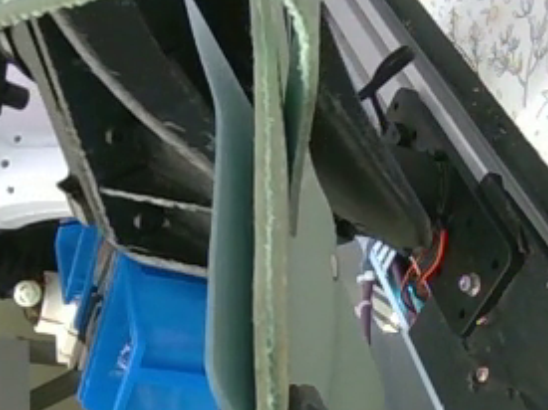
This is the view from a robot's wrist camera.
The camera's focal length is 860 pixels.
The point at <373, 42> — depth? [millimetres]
approximately 711 mm
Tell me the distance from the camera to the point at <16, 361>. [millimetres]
approximately 2658 mm
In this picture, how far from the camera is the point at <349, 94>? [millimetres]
approximately 245 mm
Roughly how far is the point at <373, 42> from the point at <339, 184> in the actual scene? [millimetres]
approximately 479 mm
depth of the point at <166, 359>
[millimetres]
approximately 813 mm
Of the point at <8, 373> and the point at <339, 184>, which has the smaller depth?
the point at <339, 184>
